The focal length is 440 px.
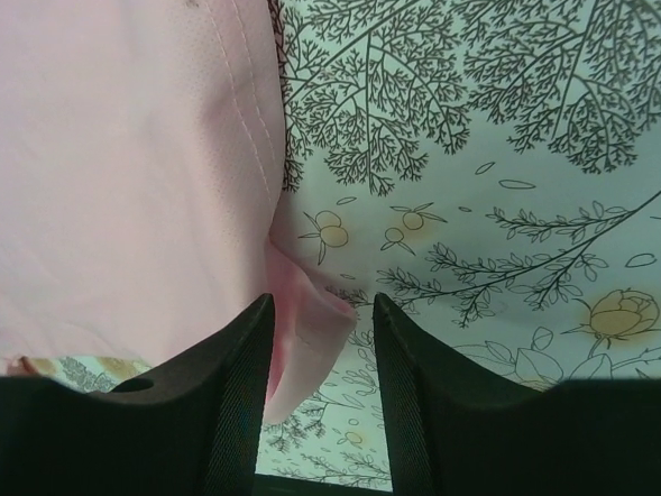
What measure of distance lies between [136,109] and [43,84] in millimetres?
56

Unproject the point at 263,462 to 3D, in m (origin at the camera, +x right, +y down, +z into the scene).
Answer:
(-0.044, 0.140, 0.286)

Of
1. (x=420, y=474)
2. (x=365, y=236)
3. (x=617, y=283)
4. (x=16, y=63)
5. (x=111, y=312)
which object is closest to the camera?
(x=420, y=474)

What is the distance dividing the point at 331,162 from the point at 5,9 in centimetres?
13.7

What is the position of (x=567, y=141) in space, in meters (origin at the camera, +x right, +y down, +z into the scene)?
(0.059, -0.027, 0.110)

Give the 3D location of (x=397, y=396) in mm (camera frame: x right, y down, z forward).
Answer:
(14, 32, 94)

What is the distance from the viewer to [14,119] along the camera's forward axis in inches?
7.67

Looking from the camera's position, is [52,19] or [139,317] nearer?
[52,19]

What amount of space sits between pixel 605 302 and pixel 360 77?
0.097 m

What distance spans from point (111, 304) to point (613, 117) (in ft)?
0.823

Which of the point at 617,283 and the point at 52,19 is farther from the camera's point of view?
the point at 52,19

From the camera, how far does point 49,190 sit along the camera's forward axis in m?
0.213

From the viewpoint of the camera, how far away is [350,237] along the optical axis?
6.08 inches

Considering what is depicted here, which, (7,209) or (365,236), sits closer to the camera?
(365,236)

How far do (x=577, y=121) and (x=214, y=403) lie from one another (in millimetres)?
103

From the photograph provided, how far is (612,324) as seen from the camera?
0.132 meters

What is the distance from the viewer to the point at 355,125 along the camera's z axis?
0.428 ft

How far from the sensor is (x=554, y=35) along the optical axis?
9.9cm

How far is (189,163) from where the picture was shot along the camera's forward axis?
133 mm

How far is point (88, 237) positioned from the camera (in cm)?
22.2

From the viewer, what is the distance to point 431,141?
0.407 ft

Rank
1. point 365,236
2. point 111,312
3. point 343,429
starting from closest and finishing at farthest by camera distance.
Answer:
point 365,236 < point 343,429 < point 111,312

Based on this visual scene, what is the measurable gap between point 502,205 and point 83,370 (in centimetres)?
32.5
